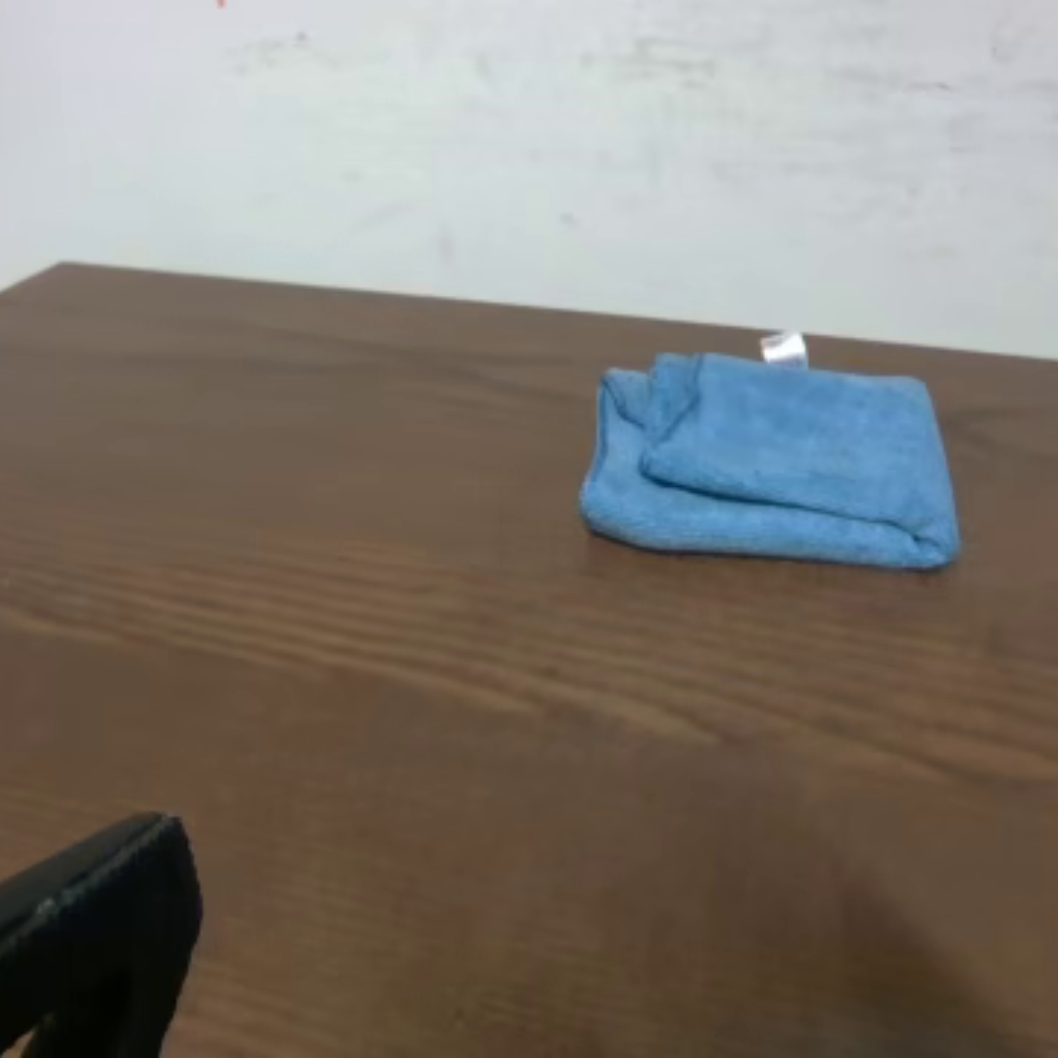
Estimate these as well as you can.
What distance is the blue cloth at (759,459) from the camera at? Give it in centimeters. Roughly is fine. 42
